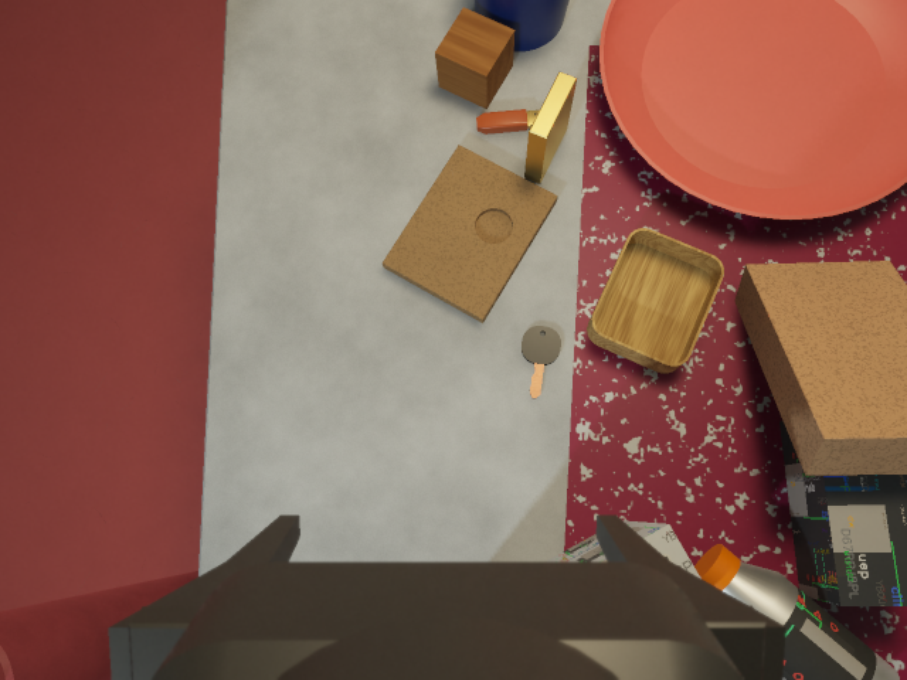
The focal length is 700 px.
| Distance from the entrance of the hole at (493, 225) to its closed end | 5 millimeters |
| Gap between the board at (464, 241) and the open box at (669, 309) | 57 millimeters |
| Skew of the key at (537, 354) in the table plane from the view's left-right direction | 81 degrees |
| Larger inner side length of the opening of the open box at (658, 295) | 78 millimeters |
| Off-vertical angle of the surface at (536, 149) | 0 degrees |
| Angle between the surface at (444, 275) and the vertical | 90 degrees |
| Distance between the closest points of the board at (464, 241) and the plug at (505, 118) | 19 millimeters |
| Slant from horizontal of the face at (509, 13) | 88 degrees |
